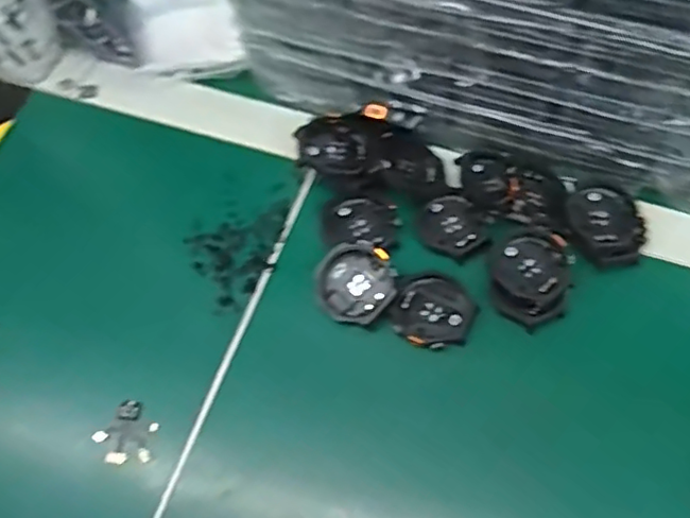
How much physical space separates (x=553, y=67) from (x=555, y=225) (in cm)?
9.8

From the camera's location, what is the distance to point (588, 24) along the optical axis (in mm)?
343

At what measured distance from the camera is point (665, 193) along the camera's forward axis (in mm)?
410

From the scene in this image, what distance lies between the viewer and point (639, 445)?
46.7cm

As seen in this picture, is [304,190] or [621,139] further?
[304,190]

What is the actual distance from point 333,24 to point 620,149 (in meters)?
0.203

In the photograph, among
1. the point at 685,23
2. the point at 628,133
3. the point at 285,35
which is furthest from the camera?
the point at 285,35

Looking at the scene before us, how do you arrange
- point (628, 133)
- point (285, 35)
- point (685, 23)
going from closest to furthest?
point (685, 23)
point (628, 133)
point (285, 35)

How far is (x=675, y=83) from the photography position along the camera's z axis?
352 millimetres

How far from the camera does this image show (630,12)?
32.7 centimetres

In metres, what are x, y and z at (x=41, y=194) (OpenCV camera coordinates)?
(-0.201, -0.041, 0.466)

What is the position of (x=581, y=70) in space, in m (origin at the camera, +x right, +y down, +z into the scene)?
(0.139, -0.110, 0.363)

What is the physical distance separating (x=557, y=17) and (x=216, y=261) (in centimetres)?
25.4

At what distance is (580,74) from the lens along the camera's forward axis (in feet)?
1.199

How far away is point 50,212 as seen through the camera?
0.462 m

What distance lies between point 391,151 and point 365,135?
2.1 centimetres

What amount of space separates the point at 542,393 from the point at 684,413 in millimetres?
112

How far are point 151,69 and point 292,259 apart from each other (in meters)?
0.182

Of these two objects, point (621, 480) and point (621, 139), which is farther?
point (621, 480)

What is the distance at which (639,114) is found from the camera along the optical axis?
0.378m

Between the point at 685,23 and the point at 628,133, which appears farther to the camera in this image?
the point at 628,133

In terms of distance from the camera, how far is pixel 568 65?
0.365 metres

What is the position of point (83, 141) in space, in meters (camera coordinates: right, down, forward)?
(-0.177, -0.079, 0.475)
